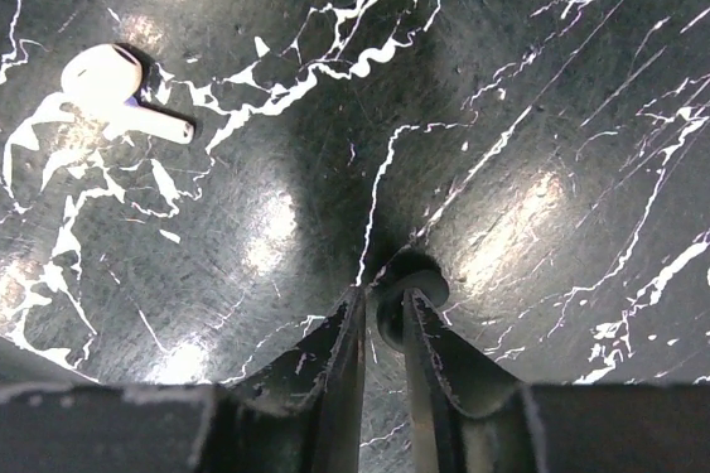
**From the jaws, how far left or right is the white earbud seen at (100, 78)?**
left 7 centimeters

